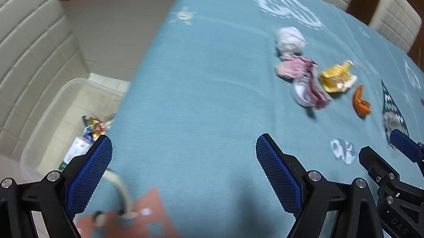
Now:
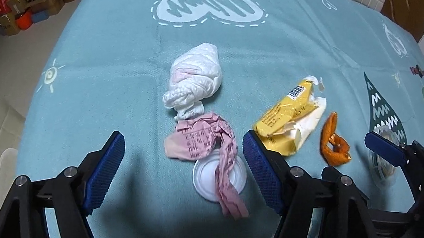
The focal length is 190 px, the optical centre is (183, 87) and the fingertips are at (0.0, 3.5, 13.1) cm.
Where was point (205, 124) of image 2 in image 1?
[301, 61]
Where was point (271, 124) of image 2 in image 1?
[329, 73]
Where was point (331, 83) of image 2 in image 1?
[359, 74]
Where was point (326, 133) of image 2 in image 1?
[357, 94]
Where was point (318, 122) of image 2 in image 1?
[352, 86]
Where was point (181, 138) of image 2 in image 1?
[288, 64]
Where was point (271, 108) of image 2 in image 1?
[328, 68]
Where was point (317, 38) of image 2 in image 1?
[353, 48]
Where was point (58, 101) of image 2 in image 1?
[195, 31]
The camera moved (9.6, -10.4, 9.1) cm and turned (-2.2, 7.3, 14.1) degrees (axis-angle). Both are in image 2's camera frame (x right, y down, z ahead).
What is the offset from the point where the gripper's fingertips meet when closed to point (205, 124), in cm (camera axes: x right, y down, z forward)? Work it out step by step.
In image 1: (301, 61)
Lens distortion: too large to triangulate
Depth ≈ 13.4 cm
Right of the camera = (x − centre x) × depth / focal length = (205 − 183) × 13.4 / 190 = 1.6 cm
Down from the camera = (y − centre y) × depth / focal length = (124 − 87) × 13.4 / 190 = 2.6 cm
Offset = (right, down, depth) − fingertips = (1.6, 2.6, 13.4) − (0.0, 3.5, 13.1) = (1.6, -0.9, 0.3) cm
Between the fingers? maybe
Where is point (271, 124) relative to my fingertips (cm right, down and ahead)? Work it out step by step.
In image 1: (329, 73)
Lens distortion: too large to triangulate
Depth ≈ 14.1 cm
Right of the camera ≈ 7.1 cm
Down from the camera ≈ 3.0 cm
Offset = (right, down, depth) − fingertips = (7.1, 3.0, 14.1) − (0.0, 3.5, 13.1) = (7.1, -0.5, 1.0) cm
Between the fingers? no
